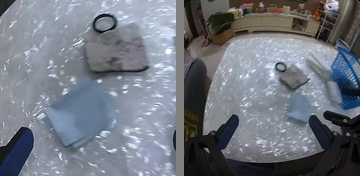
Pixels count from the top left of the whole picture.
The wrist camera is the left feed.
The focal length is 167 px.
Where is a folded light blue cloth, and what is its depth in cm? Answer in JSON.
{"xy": [79, 112], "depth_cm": 22.5}
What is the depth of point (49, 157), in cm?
20.2
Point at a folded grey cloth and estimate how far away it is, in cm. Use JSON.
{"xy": [115, 50], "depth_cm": 25.1}
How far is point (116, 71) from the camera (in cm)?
23.8
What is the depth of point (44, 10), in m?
0.325
